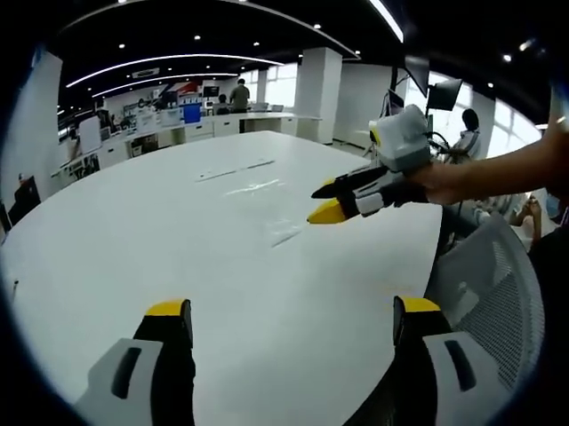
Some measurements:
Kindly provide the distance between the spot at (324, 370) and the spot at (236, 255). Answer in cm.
21.0 cm
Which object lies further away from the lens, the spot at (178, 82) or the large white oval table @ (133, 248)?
the spot at (178, 82)
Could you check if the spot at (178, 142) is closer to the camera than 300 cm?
yes
